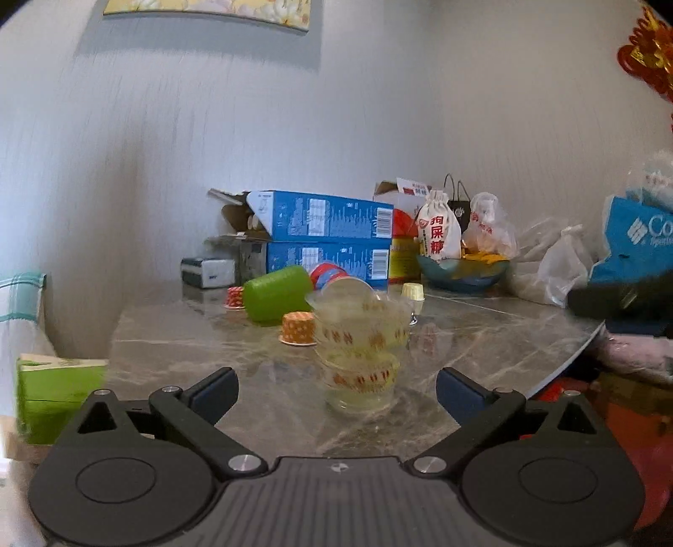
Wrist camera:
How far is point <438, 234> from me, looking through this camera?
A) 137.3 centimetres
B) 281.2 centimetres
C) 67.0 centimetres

C

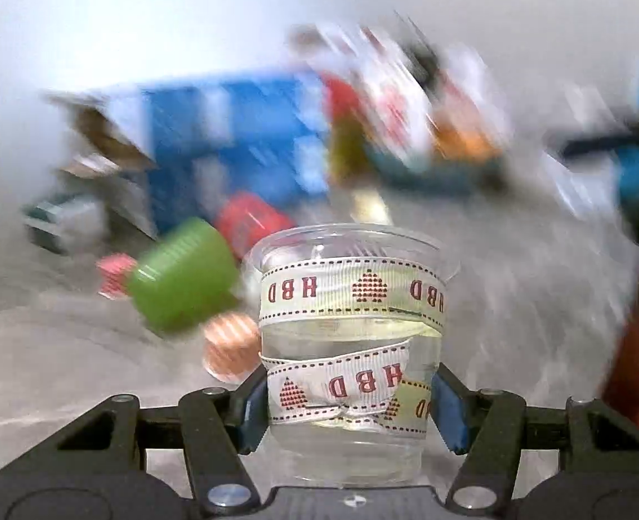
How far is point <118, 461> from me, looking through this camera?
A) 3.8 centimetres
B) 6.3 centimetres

B

